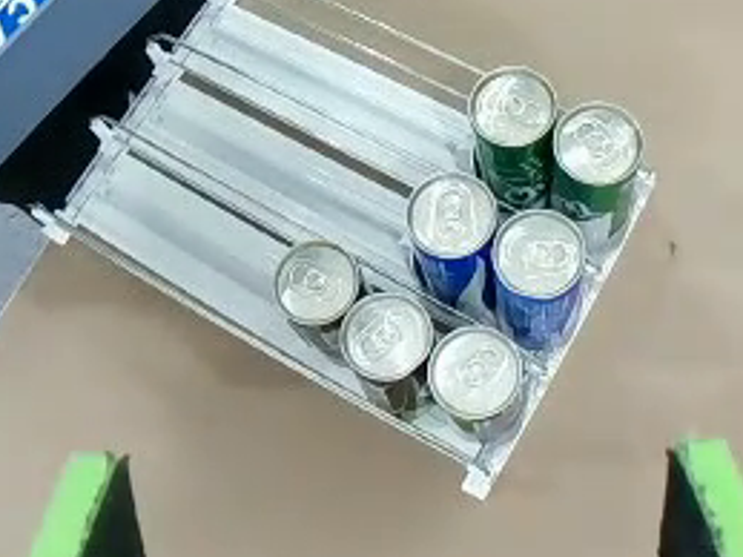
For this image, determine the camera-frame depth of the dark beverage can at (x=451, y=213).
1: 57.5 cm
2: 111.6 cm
1
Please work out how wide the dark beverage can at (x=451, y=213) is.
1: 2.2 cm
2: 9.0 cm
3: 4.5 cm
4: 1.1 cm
3
